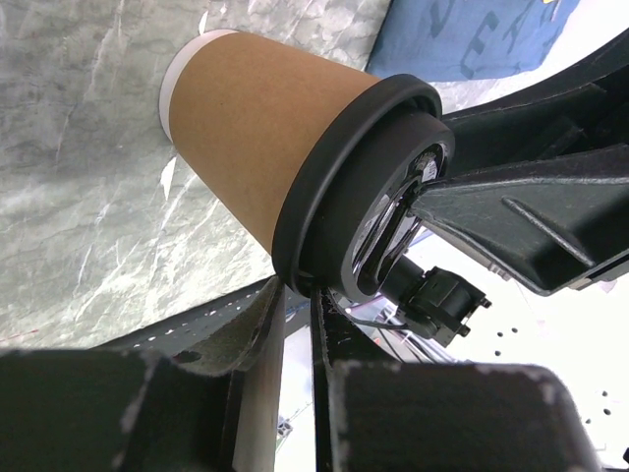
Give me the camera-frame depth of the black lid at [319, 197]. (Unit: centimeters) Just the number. 10.4
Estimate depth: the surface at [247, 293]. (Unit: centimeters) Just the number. 33.3
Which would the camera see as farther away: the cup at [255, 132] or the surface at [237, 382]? cup at [255, 132]
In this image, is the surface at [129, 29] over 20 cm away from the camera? No.
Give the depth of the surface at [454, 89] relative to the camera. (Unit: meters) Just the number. 0.402
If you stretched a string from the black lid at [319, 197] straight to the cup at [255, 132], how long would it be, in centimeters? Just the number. 3.5
